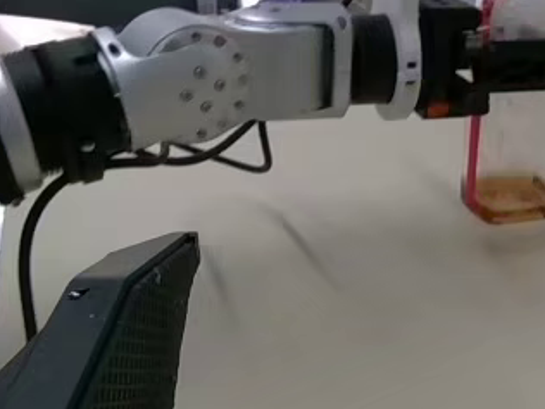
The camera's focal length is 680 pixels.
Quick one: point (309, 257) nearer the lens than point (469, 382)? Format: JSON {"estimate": false}
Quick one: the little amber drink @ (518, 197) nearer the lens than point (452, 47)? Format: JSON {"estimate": false}
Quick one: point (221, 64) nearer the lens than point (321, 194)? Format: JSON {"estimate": true}
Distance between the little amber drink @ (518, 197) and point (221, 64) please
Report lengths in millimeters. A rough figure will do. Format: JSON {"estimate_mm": 224}
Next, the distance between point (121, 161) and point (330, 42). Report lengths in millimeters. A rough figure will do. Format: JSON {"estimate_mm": 124}
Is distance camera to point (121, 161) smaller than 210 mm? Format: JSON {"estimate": false}
